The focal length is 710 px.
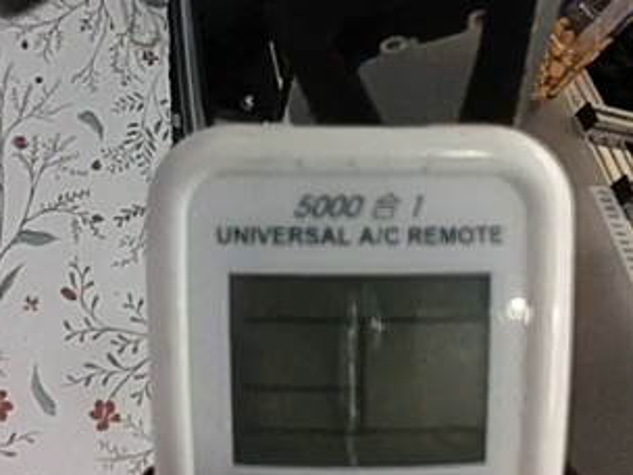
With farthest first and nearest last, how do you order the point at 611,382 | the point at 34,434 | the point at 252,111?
the point at 611,382, the point at 252,111, the point at 34,434

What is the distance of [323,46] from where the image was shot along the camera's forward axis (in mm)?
138

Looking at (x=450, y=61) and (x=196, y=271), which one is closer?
(x=196, y=271)

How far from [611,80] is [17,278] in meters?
0.955

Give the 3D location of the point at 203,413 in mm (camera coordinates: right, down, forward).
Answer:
(-13, 20, 79)

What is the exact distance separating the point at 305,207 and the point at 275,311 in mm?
12

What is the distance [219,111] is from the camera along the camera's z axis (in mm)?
562

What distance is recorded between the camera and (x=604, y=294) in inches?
26.79

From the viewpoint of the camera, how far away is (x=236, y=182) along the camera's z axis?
7.7cm

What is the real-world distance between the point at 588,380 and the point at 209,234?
2.007ft

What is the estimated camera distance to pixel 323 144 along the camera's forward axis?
0.251ft

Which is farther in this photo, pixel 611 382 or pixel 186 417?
pixel 611 382

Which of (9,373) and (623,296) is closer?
(9,373)

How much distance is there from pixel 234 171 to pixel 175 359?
0.072 ft

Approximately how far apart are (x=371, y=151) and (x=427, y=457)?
0.115 ft

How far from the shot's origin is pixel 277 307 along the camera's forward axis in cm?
7.7

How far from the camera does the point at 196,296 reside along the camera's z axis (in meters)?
0.078

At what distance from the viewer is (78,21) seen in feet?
1.789

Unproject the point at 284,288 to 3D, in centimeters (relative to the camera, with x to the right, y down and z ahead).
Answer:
(-0.4, 0.6, 7.7)

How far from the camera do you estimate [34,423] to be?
0.378m

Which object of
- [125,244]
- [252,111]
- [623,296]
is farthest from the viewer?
[623,296]

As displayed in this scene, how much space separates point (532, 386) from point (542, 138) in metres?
0.733

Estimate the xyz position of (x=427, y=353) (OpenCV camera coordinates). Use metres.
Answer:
(0.012, 0.013, 0.077)
